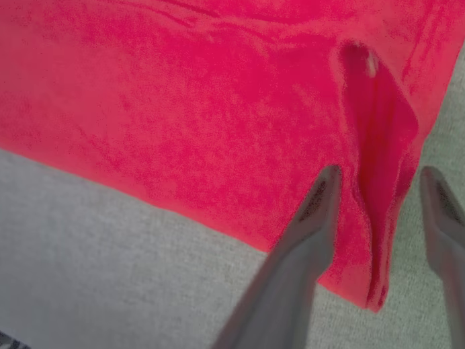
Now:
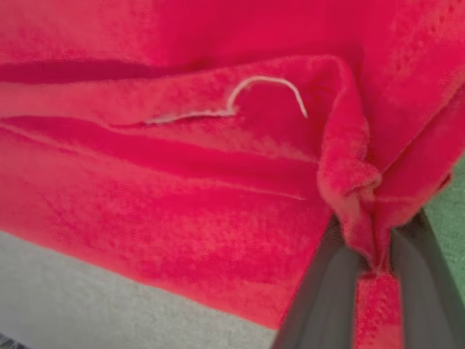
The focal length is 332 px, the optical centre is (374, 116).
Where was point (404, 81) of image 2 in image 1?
[405, 57]
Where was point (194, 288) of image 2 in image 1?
[212, 216]
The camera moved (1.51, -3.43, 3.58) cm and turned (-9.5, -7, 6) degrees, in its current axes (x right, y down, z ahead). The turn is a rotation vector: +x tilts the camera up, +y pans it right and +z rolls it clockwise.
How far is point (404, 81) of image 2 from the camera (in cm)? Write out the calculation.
Match in image 1: (405, 57)
Lens distortion: small
Without the rotation = (405, 57) rotated by (9.5, 7, -6) degrees = (439, -9)
Parallax in y = -9 - 81 = -90 px
Pixels from centre = -9 - 116 = -125 px
Depth = (focal length · move down - pixels from centre · move ahead) / parallax = (332 · (-3.43) - (-125) · 3.58) / (-90) = (-1138.76 - (-447.5)) / (-90) = -691.26 / (-90) = 7.7 cm
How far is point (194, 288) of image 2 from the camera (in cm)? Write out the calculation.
Match in image 1: (212, 216)
Lens distortion: small
Without the rotation = (212, 216) rotated by (9.5, 7, -6) degrees = (272, 168)
Parallax in y = 168 - 288 = -120 px
Pixels from centre = 168 - 116 = 52 px
Depth = (focal length · move down - pixels from centre · move ahead) / parallax = (332 · (-3.43) - 52 · 3.58) / (-120) = (-1138.76 - 186.16) / (-120) = -1324.92 / (-120) = 11.0 cm
